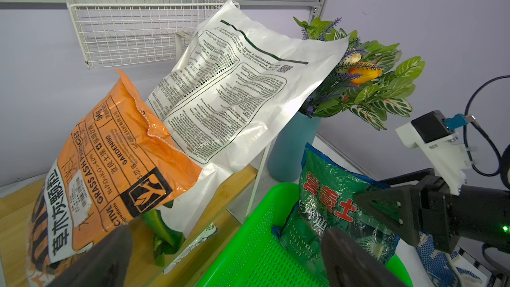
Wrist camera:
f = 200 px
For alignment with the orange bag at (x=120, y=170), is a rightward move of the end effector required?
No
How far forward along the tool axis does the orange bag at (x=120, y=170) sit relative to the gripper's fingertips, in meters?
0.066 m
